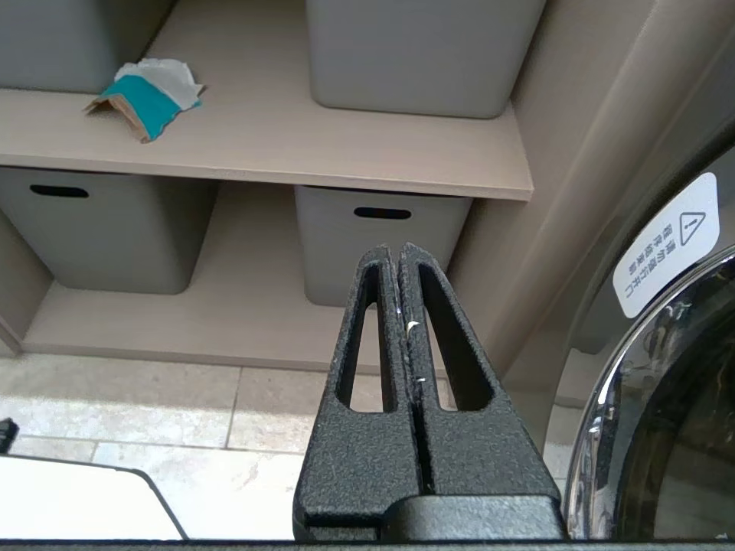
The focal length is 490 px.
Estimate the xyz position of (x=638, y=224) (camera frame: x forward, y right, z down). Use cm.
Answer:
(36.1, 19.8, -3.7)

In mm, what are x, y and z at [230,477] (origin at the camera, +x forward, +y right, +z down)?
(760, -215, 316)

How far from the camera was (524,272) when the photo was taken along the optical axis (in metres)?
0.60

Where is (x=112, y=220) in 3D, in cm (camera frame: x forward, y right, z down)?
(74.2, -39.1, -8.5)

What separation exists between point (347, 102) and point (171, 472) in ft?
2.01

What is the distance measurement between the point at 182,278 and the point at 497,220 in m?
0.58

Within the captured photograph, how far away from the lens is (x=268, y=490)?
75.1 centimetres

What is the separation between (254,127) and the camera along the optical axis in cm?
58.2

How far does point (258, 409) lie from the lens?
844 mm

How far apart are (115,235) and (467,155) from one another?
55.3 centimetres

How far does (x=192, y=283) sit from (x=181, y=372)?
17.2 cm

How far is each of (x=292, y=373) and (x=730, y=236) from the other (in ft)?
2.44

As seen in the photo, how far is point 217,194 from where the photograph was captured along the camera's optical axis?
1085mm

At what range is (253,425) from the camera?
2.706 feet

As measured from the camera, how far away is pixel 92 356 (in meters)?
0.87

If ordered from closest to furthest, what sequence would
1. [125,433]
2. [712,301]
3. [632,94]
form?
[712,301] → [632,94] → [125,433]

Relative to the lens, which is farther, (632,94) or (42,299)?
(42,299)

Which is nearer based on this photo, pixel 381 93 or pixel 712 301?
pixel 712 301

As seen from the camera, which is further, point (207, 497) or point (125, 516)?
point (207, 497)

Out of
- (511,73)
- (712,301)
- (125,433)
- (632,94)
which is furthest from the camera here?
(125,433)

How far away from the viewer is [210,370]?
0.88 metres

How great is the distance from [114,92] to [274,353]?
1.625 feet

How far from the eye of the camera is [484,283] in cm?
73.4
